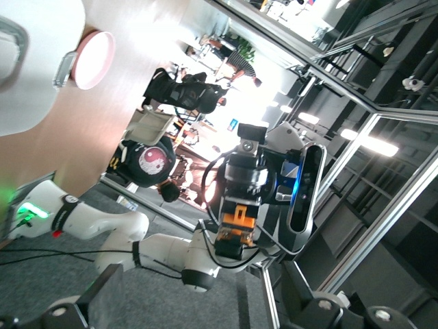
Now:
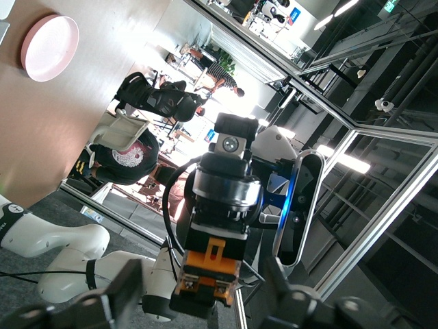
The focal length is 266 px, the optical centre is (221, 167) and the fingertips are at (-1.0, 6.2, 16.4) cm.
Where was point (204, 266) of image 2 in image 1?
[234, 223]
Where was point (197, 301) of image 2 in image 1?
[231, 244]
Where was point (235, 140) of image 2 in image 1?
[250, 143]
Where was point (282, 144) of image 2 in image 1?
[292, 137]
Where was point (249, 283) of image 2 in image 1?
[272, 254]
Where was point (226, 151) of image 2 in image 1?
[245, 150]
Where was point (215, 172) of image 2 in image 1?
[238, 165]
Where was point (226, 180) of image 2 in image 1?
[245, 170]
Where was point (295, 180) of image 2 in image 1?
[302, 166]
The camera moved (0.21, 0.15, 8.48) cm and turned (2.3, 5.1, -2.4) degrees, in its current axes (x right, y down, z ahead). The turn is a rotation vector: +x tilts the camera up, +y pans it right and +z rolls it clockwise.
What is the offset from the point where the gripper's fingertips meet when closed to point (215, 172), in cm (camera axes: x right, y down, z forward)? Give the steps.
Match in image 1: (238, 165)
Lens distortion: small
Corrected for the turn = (238, 165) rotated by (-2.3, -5.1, 2.4) degrees = (214, 176)
Parallax in y = 176 - 172 = 4 px, too small to triangulate
Depth by eye ≈ 18.3 cm
Right of the camera = (x - centre x) × depth / focal length = (215 - 221) × 18.3 / 266 = -0.4 cm
Down from the camera = (y - centre y) × depth / focal length = (172 - 167) × 18.3 / 266 = 0.3 cm
Offset = (right, down, depth) - fingertips = (-0.4, 0.3, 18.3) - (-1.0, 6.2, 16.4) = (0.6, -5.9, 1.9) cm
Between the fingers? no
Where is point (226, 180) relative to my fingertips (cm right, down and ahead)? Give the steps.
Match in image 1: (245, 170)
Lens distortion: small
Corrected for the turn = (245, 170) rotated by (-2.3, -5.1, 2.4) degrees = (221, 181)
Parallax in x = 221 - 226 = -5 px, too small to triangulate
Depth by eye ≈ 17.8 cm
Right of the camera = (x - centre x) × depth / focal length = (226 - 221) × 17.8 / 266 = 0.3 cm
Down from the camera = (y - centre y) × depth / focal length = (180 - 167) × 17.8 / 266 = 0.9 cm
Offset = (right, down, depth) - fingertips = (0.3, 0.9, 17.8) - (-1.0, 6.2, 16.4) = (1.3, -5.3, 1.4) cm
Between the fingers? no
